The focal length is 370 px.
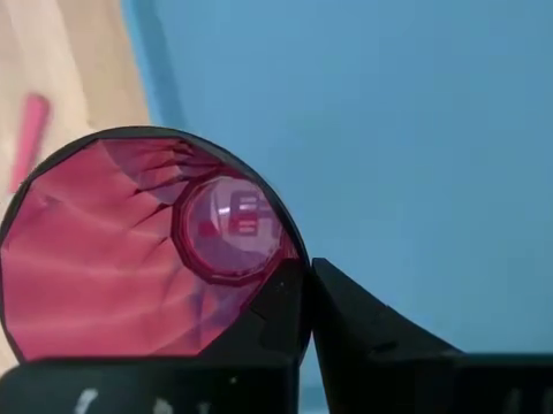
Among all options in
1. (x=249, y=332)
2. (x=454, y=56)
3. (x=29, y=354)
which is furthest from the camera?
(x=454, y=56)

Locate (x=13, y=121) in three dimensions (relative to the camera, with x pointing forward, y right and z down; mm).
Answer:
(341, -245, -80)

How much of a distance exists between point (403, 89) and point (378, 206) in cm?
9.8

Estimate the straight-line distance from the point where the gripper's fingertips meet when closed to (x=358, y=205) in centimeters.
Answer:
22.4

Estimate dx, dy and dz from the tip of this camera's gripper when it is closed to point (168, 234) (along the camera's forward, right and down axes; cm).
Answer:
(2.4, -4.7, -1.0)

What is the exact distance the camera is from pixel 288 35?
299 millimetres

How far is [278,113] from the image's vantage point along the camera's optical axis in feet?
1.03

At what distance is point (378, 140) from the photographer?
311 millimetres

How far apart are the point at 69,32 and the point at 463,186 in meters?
0.36

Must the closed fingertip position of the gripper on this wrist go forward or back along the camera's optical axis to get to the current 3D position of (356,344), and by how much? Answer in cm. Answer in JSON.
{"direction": "back", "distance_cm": 4.9}

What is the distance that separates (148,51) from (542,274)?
379mm

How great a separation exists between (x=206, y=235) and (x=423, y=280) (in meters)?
0.26

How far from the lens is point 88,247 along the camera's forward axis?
0.400ft

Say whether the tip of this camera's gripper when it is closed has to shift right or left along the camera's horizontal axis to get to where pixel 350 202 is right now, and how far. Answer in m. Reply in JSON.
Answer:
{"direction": "right", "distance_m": 0.056}

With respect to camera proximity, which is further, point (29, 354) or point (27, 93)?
point (27, 93)

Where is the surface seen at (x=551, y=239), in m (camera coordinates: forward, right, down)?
(0.314, 0.231, 0.028)

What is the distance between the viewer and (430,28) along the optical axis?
288mm

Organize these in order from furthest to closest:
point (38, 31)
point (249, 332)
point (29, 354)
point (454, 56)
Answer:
point (38, 31), point (454, 56), point (29, 354), point (249, 332)

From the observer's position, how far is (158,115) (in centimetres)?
30.2

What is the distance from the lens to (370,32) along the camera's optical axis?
0.961ft

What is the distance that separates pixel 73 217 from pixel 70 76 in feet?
0.87

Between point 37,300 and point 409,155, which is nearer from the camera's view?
point 37,300

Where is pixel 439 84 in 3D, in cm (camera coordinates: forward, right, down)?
(29.6, 12.9, -9.7)

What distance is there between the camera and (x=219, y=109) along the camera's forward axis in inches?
12.50

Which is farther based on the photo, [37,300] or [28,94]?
[28,94]

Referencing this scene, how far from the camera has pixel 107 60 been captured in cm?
31.9

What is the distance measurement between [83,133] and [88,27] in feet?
0.30
